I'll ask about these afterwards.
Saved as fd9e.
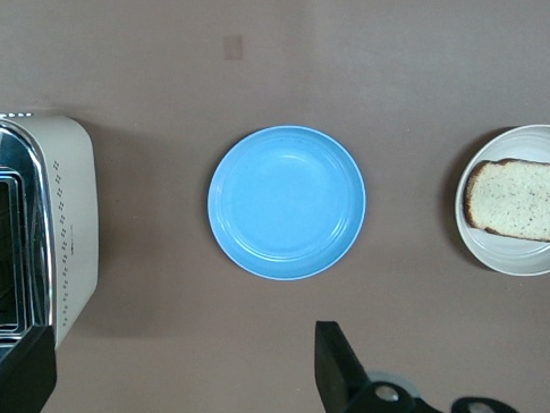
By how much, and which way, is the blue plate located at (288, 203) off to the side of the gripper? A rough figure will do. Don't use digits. ten centimetres right
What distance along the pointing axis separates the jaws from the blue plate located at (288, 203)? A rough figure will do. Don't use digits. forty centimetres
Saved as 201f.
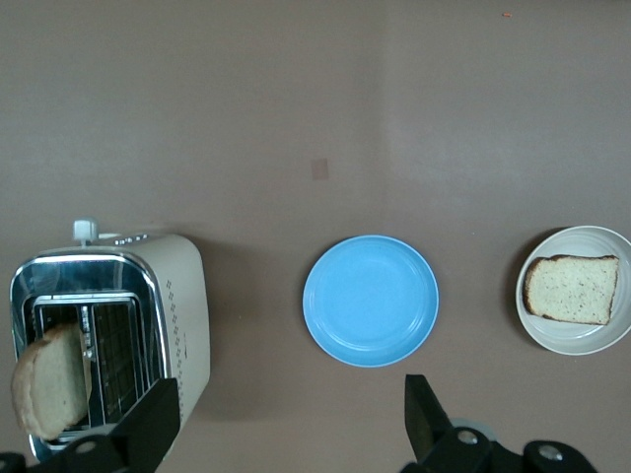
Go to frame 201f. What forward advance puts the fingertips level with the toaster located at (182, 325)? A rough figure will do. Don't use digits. twenty-eight centimetres
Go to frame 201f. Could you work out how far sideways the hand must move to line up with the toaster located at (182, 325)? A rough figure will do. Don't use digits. fifteen centimetres left
